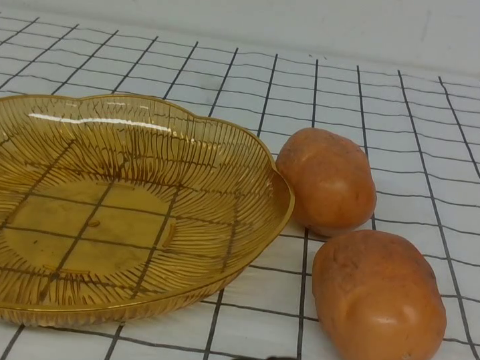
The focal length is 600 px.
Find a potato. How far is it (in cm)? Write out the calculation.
Location: (379, 304)
Opposite edges: (316, 311), (437, 288)
Size in pixels = √((437 − 316)² + (311 − 288)²) = 123 px
Actual size ≈ 6.3 cm
Depth = focal length × actual size / size in pixels = 600 × 6.3 / 123 = 30.7 cm
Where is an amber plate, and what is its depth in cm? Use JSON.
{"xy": [75, 212], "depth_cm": 41.2}
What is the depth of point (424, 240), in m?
0.431
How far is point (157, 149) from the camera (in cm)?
47.5
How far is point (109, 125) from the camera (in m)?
0.477
